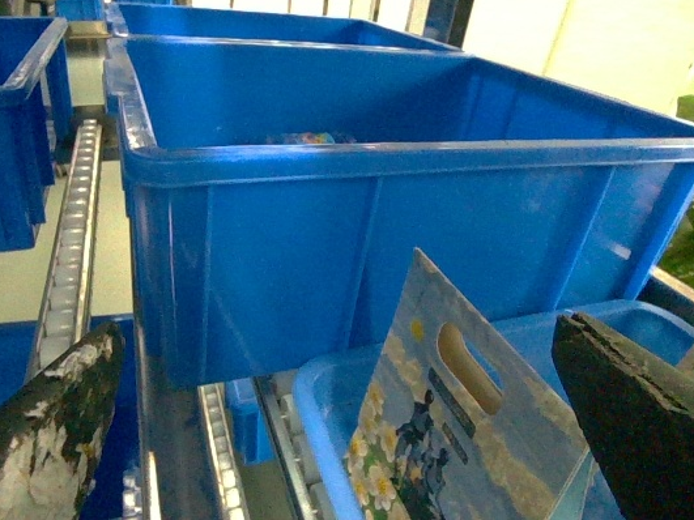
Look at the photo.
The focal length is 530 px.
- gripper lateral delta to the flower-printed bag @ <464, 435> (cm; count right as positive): +6
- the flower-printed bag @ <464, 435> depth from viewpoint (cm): 23
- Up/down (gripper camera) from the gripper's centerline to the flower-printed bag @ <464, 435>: down
